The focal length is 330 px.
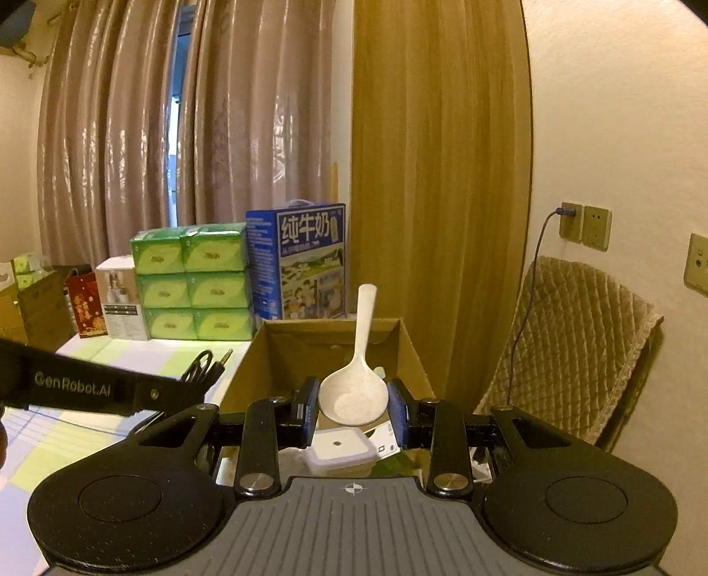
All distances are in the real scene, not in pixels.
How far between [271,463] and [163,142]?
165.5cm

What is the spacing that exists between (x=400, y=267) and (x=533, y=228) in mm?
387

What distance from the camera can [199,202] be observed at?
1.37 meters

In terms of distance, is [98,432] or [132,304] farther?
[132,304]

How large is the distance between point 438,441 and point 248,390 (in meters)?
0.34

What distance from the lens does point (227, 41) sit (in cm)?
111.1

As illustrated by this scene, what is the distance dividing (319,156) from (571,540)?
159.2 centimetres

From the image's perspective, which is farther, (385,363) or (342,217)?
(342,217)

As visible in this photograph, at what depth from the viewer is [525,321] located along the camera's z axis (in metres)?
0.73

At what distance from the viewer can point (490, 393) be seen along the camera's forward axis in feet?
2.75

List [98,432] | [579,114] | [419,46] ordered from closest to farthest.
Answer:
[98,432] < [579,114] < [419,46]

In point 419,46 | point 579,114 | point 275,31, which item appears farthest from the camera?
point 275,31

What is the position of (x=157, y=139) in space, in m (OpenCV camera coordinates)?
(-0.932, -0.795, 1.235)

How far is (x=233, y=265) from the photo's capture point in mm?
606

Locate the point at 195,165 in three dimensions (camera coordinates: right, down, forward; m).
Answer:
(-0.728, -0.649, 1.311)

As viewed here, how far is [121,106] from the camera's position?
3.702 feet

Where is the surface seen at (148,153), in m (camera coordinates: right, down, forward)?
(-0.984, -0.731, 1.250)

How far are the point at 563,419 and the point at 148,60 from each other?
210.7cm

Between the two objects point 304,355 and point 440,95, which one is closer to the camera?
point 304,355

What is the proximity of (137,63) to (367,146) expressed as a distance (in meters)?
1.48

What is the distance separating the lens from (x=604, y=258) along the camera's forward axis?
20.98 inches

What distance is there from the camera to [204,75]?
115.2cm

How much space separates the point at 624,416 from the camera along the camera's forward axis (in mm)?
447
